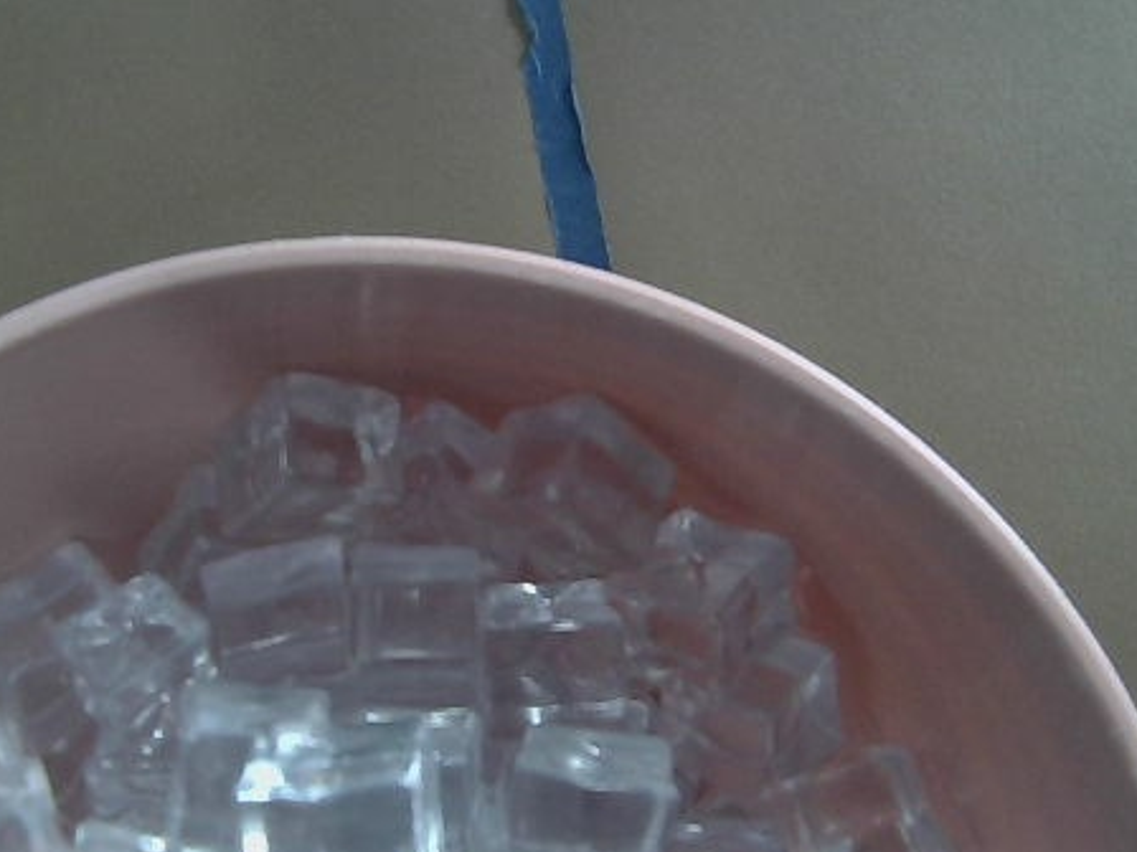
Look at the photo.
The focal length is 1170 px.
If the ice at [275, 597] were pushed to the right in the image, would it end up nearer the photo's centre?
yes

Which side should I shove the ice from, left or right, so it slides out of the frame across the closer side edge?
right

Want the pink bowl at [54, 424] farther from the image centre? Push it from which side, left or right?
right

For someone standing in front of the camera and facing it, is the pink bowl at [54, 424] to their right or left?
right

